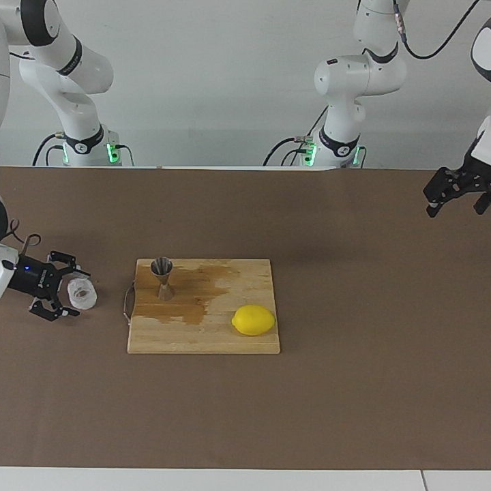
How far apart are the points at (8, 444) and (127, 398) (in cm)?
23.3
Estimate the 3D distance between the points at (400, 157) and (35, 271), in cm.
184.4
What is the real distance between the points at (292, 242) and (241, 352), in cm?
33.9
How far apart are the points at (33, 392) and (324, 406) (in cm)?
59.5
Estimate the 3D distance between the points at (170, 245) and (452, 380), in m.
0.702
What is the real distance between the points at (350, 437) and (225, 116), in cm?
142.4
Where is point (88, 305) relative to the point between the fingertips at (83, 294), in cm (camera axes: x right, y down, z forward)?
1.1, 2.5, 0.0
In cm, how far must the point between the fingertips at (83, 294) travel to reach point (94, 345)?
11.9
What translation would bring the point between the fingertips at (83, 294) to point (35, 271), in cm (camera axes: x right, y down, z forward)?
-7.4, -6.0, -9.1
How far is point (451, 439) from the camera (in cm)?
81.3
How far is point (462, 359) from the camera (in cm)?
90.9
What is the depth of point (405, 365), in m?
0.899
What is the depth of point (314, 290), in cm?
101.1
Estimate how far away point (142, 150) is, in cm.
201.4
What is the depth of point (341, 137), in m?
1.272
